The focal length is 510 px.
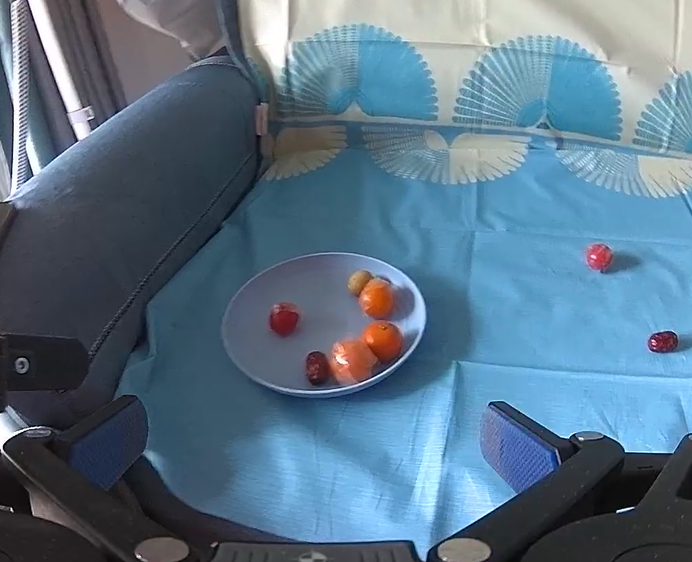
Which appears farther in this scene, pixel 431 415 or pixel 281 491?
pixel 431 415

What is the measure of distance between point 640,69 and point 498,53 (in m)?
0.231

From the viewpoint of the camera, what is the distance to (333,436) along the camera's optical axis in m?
0.413

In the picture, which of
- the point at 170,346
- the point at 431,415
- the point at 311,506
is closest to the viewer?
the point at 311,506

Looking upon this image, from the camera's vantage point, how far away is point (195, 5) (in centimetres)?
78.9

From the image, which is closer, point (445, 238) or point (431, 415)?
point (431, 415)

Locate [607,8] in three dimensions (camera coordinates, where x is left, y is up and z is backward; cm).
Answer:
(-40.2, 41.0, -62.5)

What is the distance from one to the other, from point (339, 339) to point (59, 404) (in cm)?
27.1

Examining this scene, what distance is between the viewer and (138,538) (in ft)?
0.192

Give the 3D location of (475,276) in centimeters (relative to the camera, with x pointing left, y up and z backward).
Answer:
(-14.5, 0.5, -55.9)

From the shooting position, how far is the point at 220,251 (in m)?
0.639

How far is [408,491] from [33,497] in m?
0.340

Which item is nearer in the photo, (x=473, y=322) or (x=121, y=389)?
(x=121, y=389)

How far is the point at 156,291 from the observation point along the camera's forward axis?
1.839 ft

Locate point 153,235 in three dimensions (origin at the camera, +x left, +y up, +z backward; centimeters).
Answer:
(22.1, 5.3, -56.1)

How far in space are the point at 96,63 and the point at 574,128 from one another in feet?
3.351

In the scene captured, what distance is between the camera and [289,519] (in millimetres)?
361

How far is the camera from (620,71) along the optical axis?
26.10 inches

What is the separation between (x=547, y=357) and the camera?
452 millimetres

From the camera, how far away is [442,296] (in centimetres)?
54.0

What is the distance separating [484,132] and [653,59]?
0.311 m

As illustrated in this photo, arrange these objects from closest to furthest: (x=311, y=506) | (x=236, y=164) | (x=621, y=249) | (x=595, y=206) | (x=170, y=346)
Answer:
1. (x=311, y=506)
2. (x=170, y=346)
3. (x=621, y=249)
4. (x=595, y=206)
5. (x=236, y=164)

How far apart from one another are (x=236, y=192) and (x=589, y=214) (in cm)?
50.3
